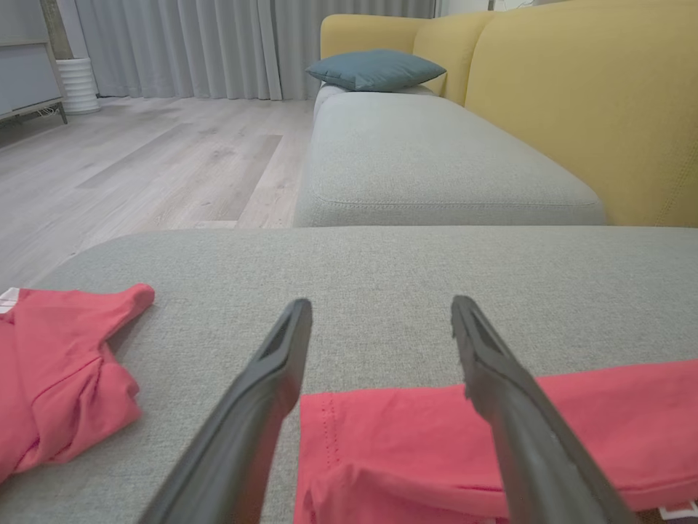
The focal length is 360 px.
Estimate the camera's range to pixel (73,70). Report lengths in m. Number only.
2.648
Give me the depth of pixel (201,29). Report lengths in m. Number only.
3.218
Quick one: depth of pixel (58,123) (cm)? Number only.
250.7
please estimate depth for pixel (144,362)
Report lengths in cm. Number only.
23.9
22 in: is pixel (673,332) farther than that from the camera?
No
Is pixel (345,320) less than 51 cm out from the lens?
Yes
